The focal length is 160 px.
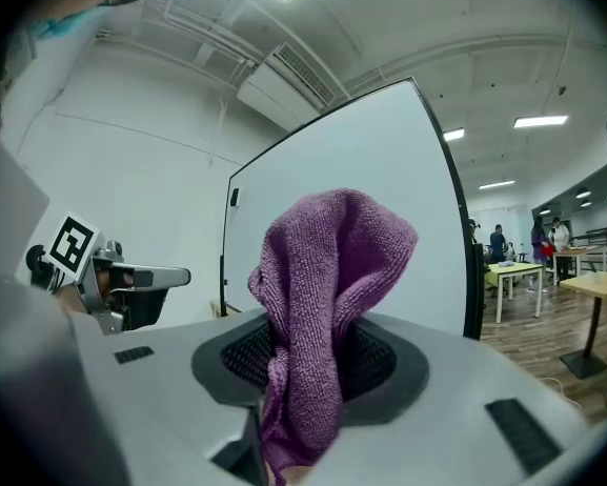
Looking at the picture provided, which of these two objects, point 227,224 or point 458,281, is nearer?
point 458,281

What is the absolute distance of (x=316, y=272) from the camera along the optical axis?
7.5 cm

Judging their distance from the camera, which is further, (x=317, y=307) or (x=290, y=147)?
(x=290, y=147)

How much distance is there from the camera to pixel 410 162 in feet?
1.119

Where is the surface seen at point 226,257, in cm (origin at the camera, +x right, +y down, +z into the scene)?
(-49.6, 9.6, 98.6)

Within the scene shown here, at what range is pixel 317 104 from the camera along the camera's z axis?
151.6cm

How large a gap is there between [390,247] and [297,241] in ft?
0.159

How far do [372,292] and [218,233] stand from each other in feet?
5.181

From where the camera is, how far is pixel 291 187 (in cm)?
63.2

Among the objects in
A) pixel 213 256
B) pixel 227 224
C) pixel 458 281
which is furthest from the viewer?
pixel 213 256

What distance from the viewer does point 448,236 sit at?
284 mm

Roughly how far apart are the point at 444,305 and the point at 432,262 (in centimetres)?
10.7

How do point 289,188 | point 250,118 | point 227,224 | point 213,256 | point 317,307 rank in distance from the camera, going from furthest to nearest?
point 250,118, point 213,256, point 227,224, point 289,188, point 317,307

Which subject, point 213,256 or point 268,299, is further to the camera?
point 213,256

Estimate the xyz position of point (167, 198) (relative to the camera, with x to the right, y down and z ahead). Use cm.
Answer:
(-114.0, -34.9, 108.4)

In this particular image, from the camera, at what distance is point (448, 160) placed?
10.77 inches

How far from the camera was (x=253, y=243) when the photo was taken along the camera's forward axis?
2.601ft

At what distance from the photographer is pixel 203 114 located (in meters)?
1.225

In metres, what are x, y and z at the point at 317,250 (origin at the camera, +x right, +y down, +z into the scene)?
(0.007, 0.004, 0.078)

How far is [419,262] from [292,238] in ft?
1.250

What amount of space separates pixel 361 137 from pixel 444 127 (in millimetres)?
3826

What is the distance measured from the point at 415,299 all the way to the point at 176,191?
5.511 feet

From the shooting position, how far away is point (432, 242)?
30.9cm
